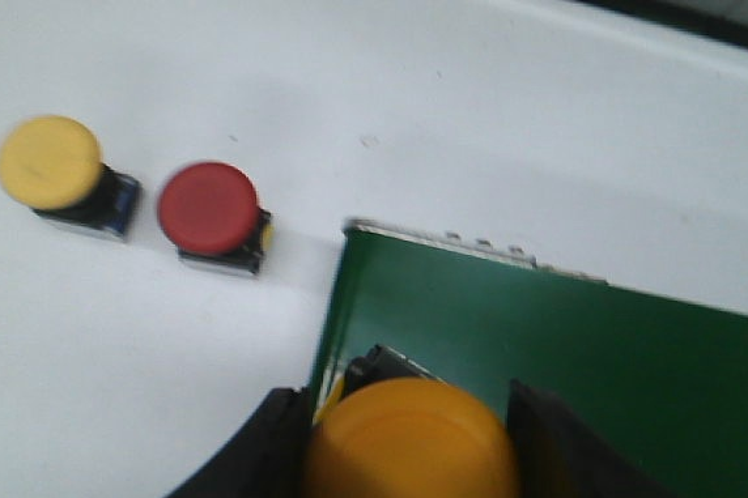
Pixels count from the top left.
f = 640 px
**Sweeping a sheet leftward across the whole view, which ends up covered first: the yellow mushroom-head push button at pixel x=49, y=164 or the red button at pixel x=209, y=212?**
the red button

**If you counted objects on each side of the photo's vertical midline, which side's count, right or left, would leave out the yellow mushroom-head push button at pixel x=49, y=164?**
right

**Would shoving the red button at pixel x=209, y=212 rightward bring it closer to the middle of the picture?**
yes

